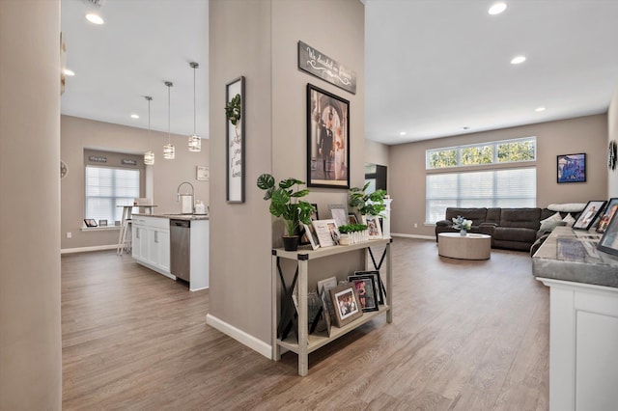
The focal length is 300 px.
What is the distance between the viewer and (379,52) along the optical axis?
3771 mm

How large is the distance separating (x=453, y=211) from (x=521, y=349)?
628 centimetres

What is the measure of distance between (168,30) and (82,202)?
525 cm

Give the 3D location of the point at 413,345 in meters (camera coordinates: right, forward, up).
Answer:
(0.77, 2.21, -1.04)

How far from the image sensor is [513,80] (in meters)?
4.57

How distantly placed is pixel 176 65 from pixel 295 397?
13.8 feet

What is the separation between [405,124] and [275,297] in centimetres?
634

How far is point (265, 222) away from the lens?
6.86ft

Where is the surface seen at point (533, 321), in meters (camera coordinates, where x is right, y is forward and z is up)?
(1.97, 2.62, -1.02)

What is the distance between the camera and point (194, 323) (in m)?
2.65

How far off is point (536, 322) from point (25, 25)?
3569mm

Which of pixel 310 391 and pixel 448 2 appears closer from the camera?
pixel 310 391

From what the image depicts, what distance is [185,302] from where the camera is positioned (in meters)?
3.24

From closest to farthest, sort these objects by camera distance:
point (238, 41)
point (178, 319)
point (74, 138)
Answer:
point (238, 41), point (178, 319), point (74, 138)

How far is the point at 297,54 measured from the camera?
2193 millimetres

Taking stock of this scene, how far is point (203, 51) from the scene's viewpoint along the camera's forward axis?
3707 mm

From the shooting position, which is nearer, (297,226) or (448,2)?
(297,226)

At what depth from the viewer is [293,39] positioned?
2.16 meters

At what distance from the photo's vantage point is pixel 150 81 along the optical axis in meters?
4.61

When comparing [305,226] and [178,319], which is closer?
[305,226]

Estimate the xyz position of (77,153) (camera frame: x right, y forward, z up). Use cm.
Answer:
(-501, 648, 112)

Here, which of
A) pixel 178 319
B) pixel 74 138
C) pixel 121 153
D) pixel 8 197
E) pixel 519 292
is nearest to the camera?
pixel 8 197

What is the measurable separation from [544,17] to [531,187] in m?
5.31
